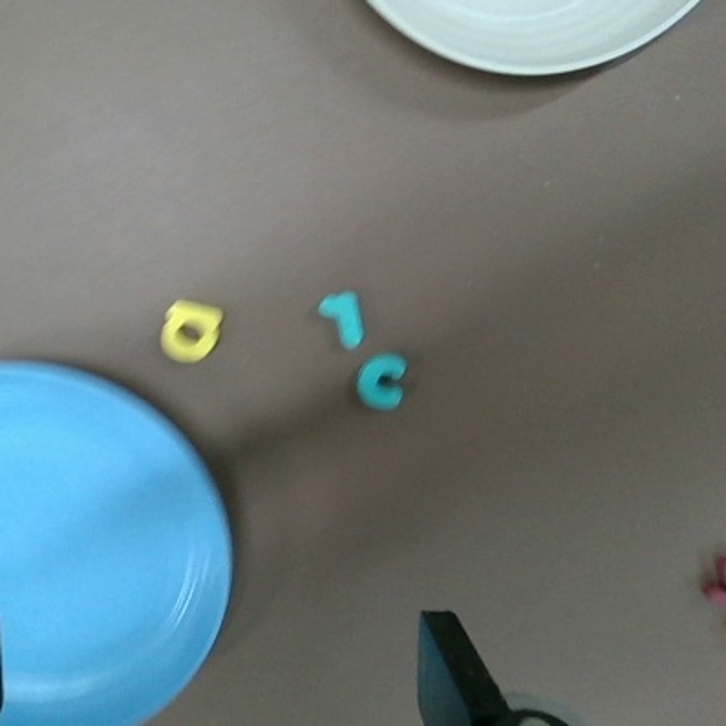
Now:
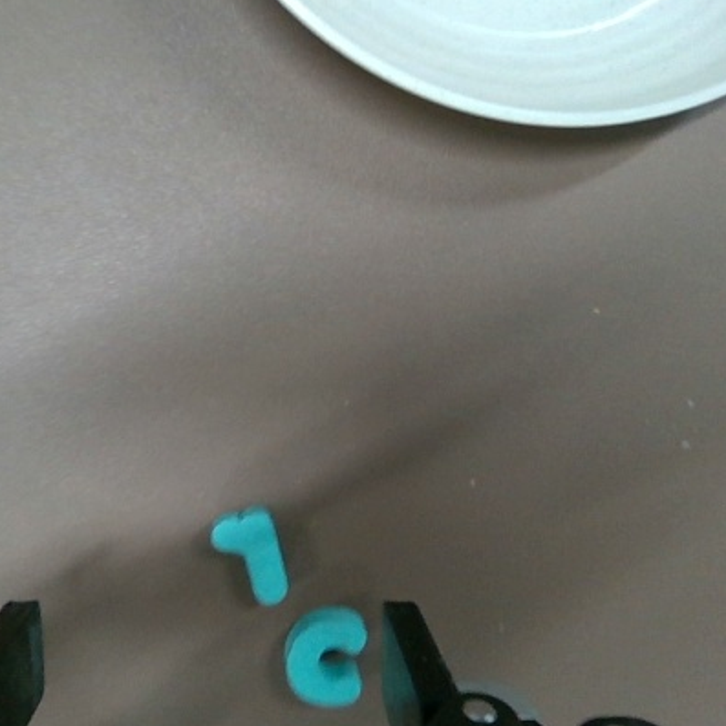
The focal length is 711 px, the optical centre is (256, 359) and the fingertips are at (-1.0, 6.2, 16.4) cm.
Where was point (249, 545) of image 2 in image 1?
[340, 314]
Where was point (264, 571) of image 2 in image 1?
[348, 329]
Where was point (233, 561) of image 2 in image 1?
[330, 323]
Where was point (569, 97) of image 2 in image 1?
[534, 57]
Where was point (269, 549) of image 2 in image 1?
[352, 316]
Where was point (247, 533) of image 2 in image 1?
[340, 306]
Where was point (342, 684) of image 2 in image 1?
[390, 395]
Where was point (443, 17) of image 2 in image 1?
[462, 8]
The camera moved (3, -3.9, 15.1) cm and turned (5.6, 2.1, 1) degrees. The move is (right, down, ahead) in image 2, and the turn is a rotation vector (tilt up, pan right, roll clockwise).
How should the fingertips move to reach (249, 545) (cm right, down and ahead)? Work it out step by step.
Match in image 1: (340, 314)
Lens distortion: small
Without the rotation = (340, 314) rotated by (-5.6, -2.1, -1) degrees = (313, 382)
Disparity in y = 382 - 545 = -163 px
Pixels from centre = 382 - 359 = 23 px
Depth = (focal length * move down - pixels from centre * move ahead) / disparity = (711 * (-3.9) - 23 * 15.1) / (-163) = (-2772.9 - 347.3) / (-163) = -3120.2 / (-163) = 19.1 cm
Right of the camera = (x - centre x) * depth / focal length = (249 - 256) * 19.1 / 711 = -0.2 cm
Down from the camera = (y - centre y) * depth / focal length = (545 - 359) * 19.1 / 711 = 5.0 cm
Offset = (right, down, depth) - fingertips = (-0.2, 5.0, 19.1) - (-1.0, 6.2, 16.4) = (0.8, -1.2, 2.7) cm
Is that point where the fingertips would close? no
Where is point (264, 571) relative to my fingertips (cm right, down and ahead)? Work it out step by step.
Match in image 1: (348, 329)
Lens distortion: small
Without the rotation = (348, 329) rotated by (-5.6, -2.1, -1) degrees = (322, 397)
Disparity in y = 397 - 571 = -174 px
Pixels from centre = 397 - 359 = 38 px
Depth = (focal length * move down - pixels from centre * move ahead) / disparity = (711 * (-3.9) - 38 * 15.1) / (-174) = (-2772.9 - 573.8) / (-174) = -3346.7 / (-174) = 19.2 cm
Right of the camera = (x - centre x) * depth / focal length = (264 - 256) * 19.2 / 711 = 0.2 cm
Down from the camera = (y - centre y) * depth / focal length = (571 - 359) * 19.2 / 711 = 5.7 cm
Offset = (right, down, depth) - fingertips = (0.2, 5.7, 19.2) - (-1.0, 6.2, 16.4) = (1.2, -0.5, 2.8) cm
Is that point where the fingertips would close? no
